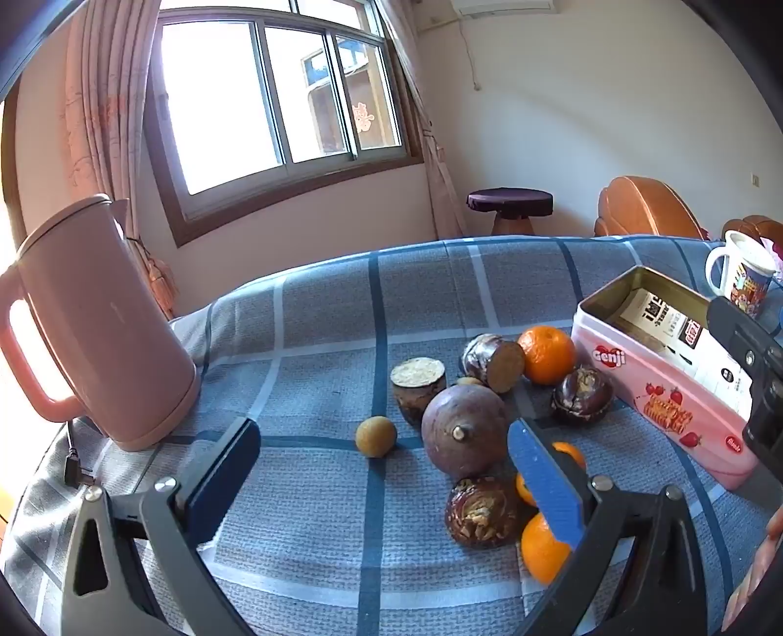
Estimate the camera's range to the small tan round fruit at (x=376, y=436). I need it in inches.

approximately 6.8 in

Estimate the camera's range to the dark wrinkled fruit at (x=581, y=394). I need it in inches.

approximately 6.2 in

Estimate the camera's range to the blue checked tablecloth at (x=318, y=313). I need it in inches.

approximately 11.5 in

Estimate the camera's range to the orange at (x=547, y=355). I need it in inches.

approximately 7.3 in

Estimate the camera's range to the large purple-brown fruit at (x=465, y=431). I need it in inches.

approximately 5.2 in

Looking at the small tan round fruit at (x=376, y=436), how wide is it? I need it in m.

approximately 0.027 m

